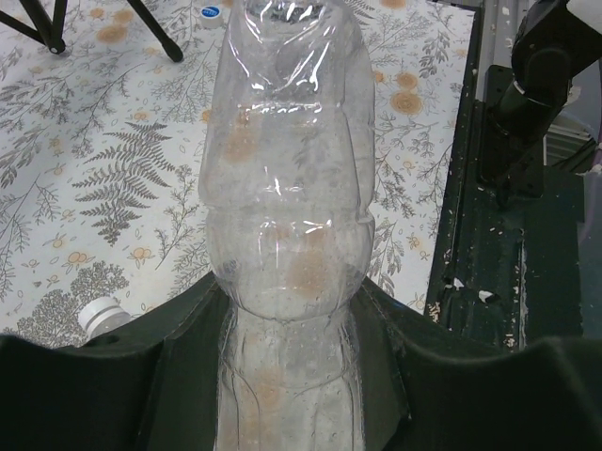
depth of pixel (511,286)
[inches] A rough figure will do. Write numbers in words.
Fourteen inches
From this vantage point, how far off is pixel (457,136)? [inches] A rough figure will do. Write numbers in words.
Seventeen inches
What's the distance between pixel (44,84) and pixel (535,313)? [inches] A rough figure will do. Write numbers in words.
Twenty-four inches
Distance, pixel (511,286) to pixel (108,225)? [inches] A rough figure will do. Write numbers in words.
Sixteen inches
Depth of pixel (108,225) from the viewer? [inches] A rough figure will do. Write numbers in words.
Fourteen inches
